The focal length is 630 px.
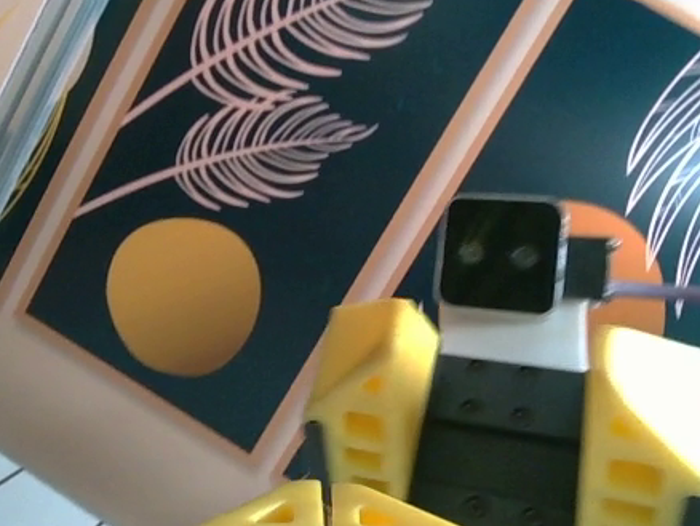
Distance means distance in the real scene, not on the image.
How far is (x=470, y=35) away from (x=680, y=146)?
0.768 ft

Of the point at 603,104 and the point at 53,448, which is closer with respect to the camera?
the point at 603,104

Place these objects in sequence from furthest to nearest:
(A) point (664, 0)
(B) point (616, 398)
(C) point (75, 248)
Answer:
(C) point (75, 248) → (A) point (664, 0) → (B) point (616, 398)

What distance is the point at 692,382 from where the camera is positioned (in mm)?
138

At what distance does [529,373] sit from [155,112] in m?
0.58

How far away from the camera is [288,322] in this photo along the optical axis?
2.252ft

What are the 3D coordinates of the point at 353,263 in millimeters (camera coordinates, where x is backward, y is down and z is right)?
(-677, 0, 4)

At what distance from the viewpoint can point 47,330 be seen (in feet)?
2.31

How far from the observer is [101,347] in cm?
70.3

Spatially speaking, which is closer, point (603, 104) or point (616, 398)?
point (616, 398)

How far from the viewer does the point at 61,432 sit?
707 millimetres

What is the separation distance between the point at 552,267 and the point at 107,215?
583mm

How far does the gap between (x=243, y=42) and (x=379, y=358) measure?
599 mm

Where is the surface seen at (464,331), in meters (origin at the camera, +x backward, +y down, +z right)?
(-0.227, 0.025, 0.040)

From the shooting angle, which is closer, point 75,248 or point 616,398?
point 616,398

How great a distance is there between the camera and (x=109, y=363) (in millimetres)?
704

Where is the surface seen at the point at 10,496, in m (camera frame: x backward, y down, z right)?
(-0.580, 0.225, -0.327)

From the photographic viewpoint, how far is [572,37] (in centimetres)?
64.5

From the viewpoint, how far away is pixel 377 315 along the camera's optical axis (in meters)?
0.15

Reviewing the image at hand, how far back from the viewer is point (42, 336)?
0.71 m

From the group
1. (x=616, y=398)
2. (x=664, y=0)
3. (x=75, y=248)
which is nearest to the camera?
(x=616, y=398)

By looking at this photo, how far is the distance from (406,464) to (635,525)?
0.06 metres

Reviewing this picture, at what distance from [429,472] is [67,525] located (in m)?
0.53
